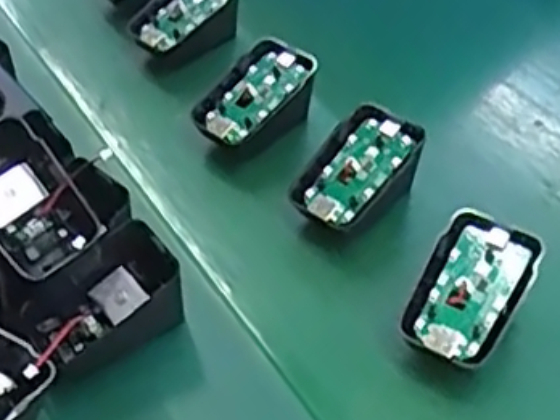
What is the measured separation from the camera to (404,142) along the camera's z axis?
0.461 meters

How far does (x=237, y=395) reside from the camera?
390mm

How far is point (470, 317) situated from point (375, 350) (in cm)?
5.1

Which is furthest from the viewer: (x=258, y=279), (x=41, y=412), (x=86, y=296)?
(x=258, y=279)

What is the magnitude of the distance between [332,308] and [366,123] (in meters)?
0.100

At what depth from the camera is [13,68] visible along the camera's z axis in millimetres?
516

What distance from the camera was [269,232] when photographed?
0.472m

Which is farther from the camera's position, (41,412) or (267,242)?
(267,242)

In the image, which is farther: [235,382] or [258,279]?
[258,279]

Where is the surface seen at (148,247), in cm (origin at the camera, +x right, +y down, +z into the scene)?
(-5.7, 1.6, 39.6)

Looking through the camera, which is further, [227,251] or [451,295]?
[227,251]

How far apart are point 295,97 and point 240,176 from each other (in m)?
0.053

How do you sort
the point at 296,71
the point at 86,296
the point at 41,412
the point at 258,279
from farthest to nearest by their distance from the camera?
the point at 296,71 > the point at 258,279 > the point at 86,296 > the point at 41,412

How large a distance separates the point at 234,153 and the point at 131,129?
2.96 inches

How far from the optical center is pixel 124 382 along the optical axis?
1.275 feet

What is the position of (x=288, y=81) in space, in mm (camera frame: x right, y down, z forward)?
(5, -72, 505)

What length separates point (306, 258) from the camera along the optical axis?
46.2cm

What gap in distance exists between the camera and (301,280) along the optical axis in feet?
1.484

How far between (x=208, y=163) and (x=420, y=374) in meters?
0.183

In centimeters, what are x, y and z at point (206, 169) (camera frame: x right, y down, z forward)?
(-4.2, -2.3, 51.8)

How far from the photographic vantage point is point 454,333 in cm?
38.6

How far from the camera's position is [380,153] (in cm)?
46.2
